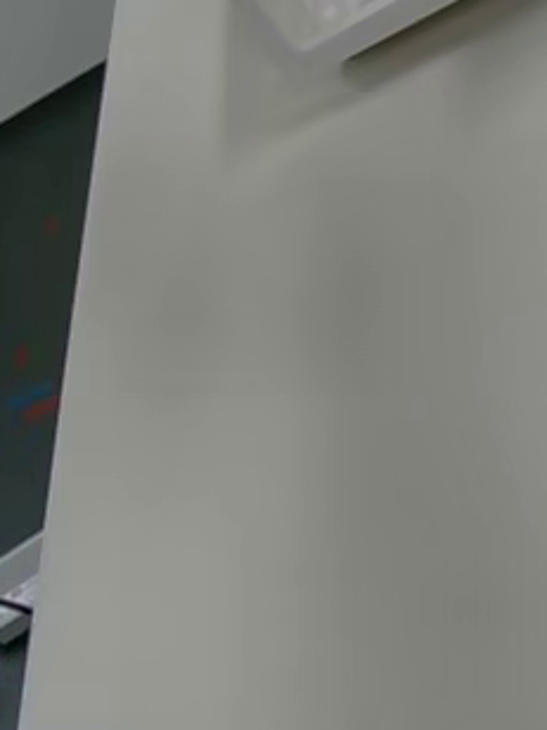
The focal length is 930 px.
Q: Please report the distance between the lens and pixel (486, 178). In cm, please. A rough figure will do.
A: I'd estimate 50cm.
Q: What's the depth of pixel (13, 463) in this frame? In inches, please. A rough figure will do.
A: Its depth is about 76in.
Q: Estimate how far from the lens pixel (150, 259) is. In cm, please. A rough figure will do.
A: The camera is 65cm from pixel (150, 259).
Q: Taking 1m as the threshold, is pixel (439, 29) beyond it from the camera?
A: No.
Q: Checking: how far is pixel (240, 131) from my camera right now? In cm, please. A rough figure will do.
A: 67cm or so.
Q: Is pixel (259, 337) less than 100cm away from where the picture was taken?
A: Yes.
